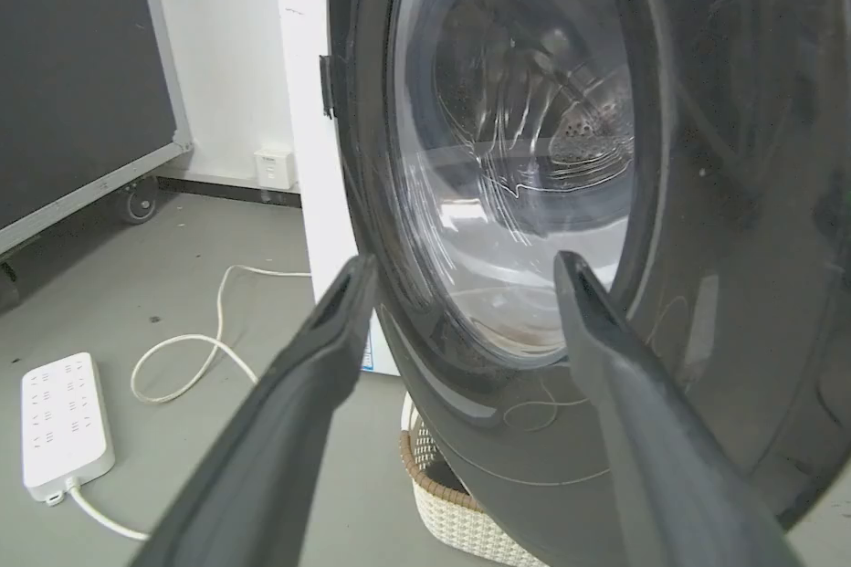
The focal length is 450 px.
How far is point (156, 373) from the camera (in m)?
0.715
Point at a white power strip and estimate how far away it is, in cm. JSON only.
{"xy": [68, 454], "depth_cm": 55.7}
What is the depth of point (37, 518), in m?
0.513
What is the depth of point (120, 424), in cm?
63.2
